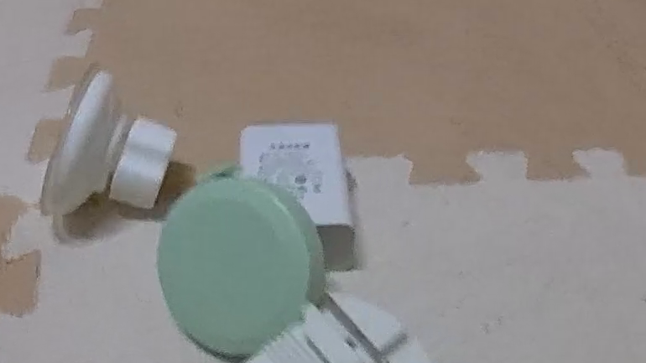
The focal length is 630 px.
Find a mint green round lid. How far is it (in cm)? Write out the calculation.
Position in the image: (234, 266)
Endpoints: (185, 193), (287, 329)
Size in pixels = √((287 - 185)² + (329 - 193)²) = 170 px
Actual size ≈ 4.9 cm
Depth = focal length · actual size / size in pixels = 630 · 4.9 / 170 = 18.2 cm
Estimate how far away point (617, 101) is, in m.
0.263
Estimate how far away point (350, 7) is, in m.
0.300
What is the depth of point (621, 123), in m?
0.253
